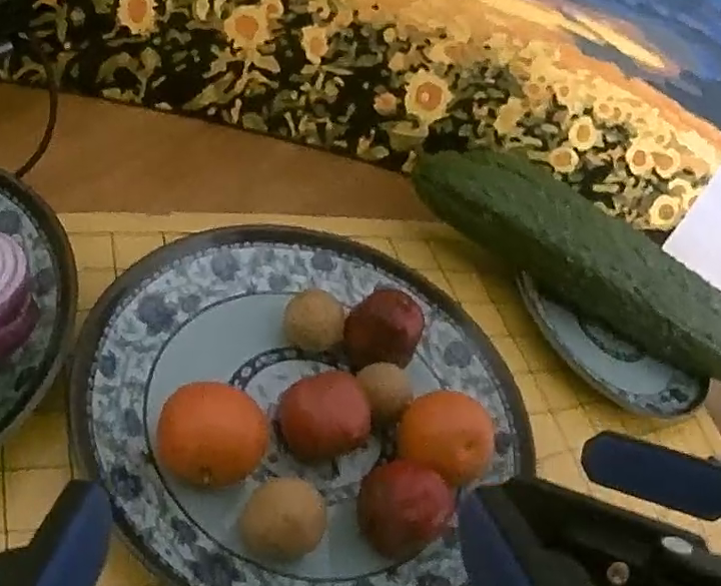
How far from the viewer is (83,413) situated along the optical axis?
17.9 centimetres

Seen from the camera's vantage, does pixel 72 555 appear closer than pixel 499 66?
Yes

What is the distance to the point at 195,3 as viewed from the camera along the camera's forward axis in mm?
303

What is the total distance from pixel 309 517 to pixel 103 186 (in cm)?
20.0

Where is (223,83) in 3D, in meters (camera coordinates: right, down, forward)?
(-0.077, -0.124, 0.339)

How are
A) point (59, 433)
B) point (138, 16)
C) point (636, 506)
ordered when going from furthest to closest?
point (138, 16)
point (636, 506)
point (59, 433)

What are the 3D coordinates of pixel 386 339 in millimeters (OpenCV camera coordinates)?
(10, 18, 235)

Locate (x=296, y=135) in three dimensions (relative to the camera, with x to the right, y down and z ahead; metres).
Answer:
(-0.037, -0.096, 0.365)

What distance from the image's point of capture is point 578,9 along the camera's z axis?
31.0 centimetres

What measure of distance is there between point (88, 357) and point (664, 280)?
11.40 inches

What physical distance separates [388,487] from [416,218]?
0.201 meters

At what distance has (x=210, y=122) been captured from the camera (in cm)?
35.6

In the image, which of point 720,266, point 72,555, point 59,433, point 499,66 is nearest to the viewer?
point 72,555

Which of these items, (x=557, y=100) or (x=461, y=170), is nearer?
(x=461, y=170)

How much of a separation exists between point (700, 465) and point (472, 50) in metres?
0.254

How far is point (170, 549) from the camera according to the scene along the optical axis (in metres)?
0.165

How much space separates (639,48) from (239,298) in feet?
0.917

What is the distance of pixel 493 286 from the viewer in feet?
1.094

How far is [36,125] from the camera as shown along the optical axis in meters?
0.302

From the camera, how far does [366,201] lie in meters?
0.352

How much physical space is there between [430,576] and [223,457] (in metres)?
0.083

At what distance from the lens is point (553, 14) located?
1.029 feet

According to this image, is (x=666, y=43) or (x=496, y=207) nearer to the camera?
(x=496, y=207)
